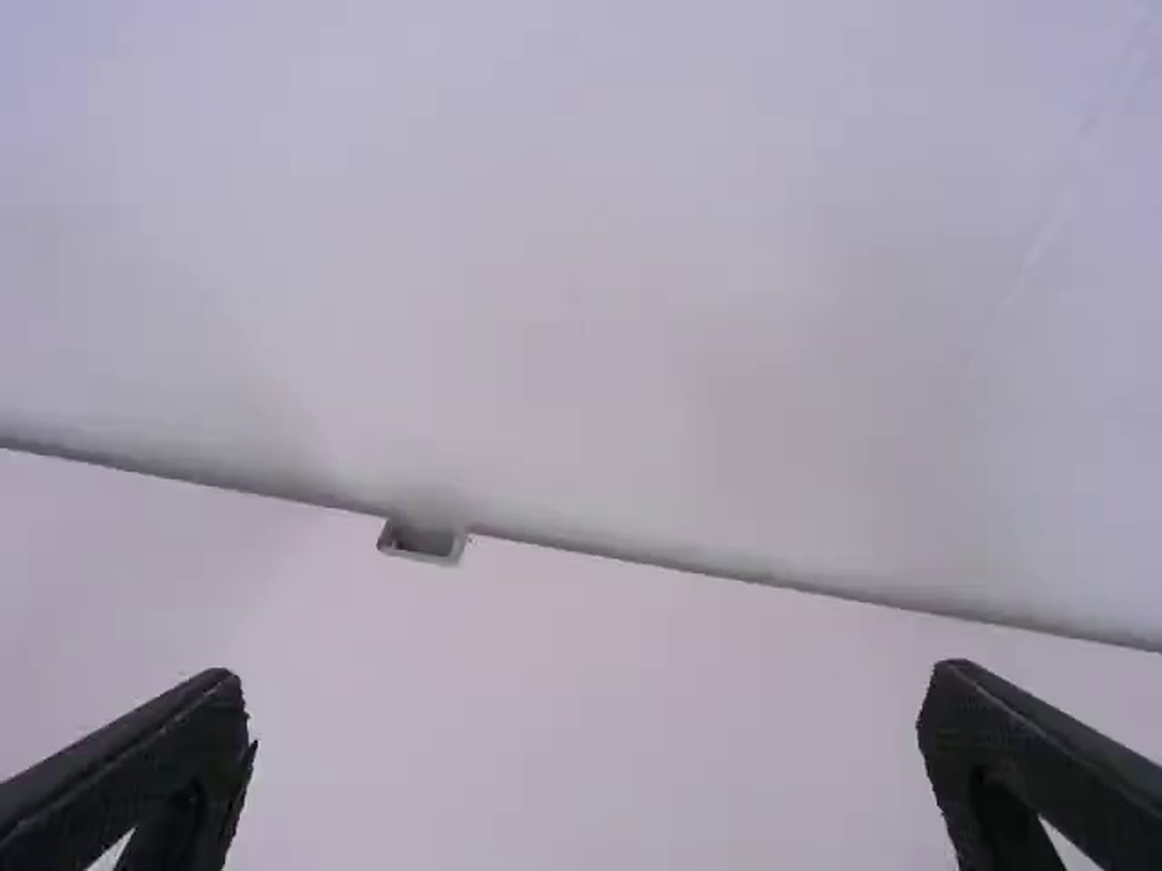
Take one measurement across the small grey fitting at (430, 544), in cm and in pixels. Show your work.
Actual span ≈ 6.8 cm
Opposite edges: (380, 534), (464, 551)
Span in pixels = √((464 − 380)² + (551 − 534)²) = 86 px
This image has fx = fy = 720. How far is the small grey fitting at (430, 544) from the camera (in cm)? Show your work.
Distance from the camera = focal length × actual span / span in pixels = 720 × 6.8 / 86 = 56.9 cm
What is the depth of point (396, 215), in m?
0.38
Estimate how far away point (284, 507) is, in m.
0.56
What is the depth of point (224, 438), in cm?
56.0
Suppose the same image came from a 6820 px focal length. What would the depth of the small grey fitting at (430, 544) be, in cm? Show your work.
Distance from the camera = focal length × actual span / span in pixels = 6820 × 6.8 / 86 = 539.3 cm
